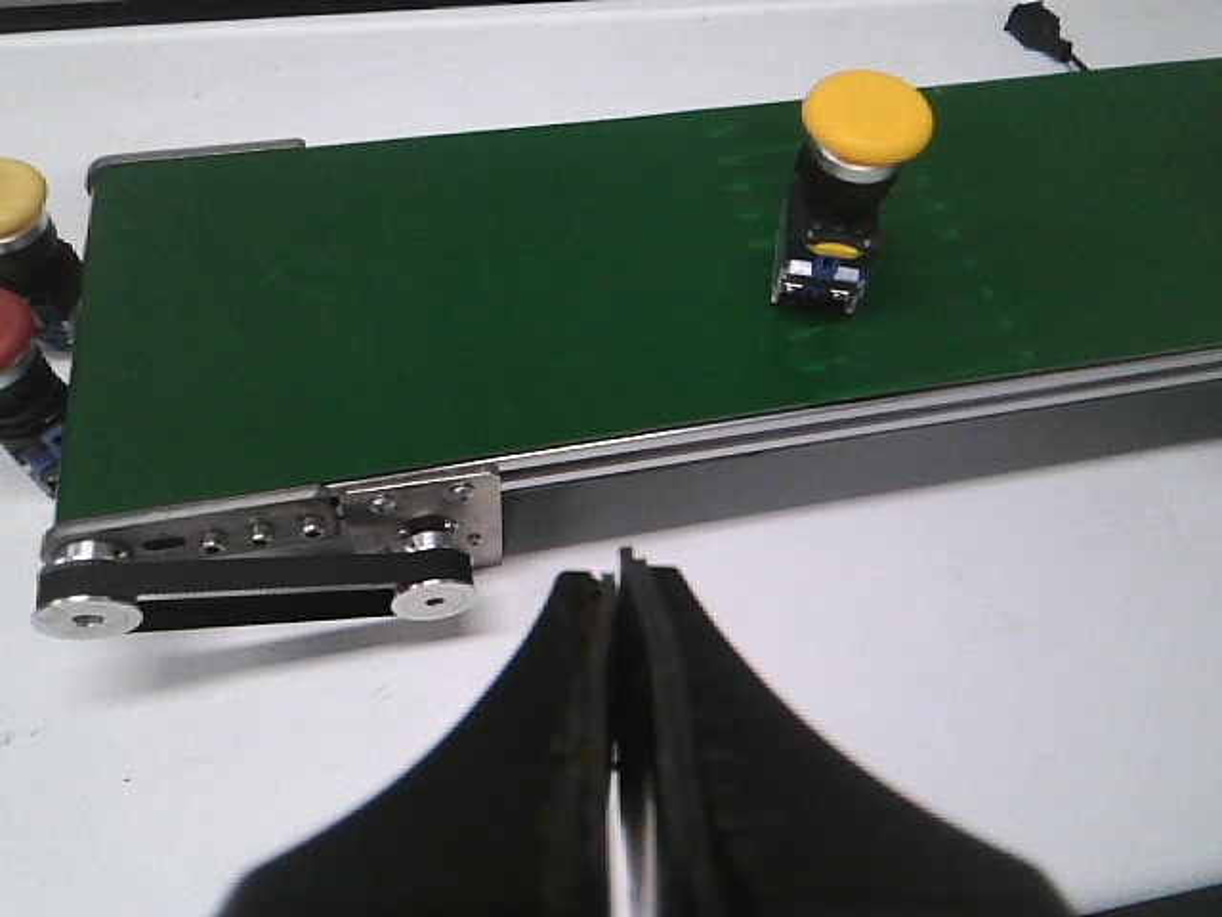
The width across the yellow button at (871, 119) works out to 38 mm.
The straight-line distance between the green conveyor belt at (333, 314) and the red button at (14, 310) is 100 mm.
